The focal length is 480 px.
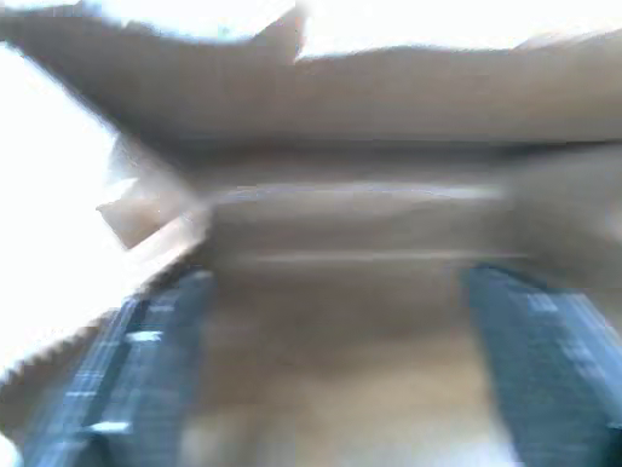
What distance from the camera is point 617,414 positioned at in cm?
6.2

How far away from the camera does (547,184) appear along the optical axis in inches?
5.24

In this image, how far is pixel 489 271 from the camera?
11.9cm

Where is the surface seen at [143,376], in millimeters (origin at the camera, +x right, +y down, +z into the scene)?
(-24, 21, 68)

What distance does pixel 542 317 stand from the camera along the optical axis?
0.258 ft

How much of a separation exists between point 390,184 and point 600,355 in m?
0.085

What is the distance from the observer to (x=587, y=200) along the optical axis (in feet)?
0.416

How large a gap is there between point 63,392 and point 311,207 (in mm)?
88

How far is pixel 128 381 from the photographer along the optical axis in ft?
0.219

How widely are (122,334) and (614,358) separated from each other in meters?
0.069

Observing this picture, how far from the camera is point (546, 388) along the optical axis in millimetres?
74

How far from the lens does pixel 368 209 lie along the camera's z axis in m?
0.139

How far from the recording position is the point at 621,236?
0.117 meters

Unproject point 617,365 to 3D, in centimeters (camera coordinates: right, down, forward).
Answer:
(4.2, 1.8, 6.7)

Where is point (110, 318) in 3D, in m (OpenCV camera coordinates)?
(-0.031, 0.013, 0.072)

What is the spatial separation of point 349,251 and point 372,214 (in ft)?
0.051
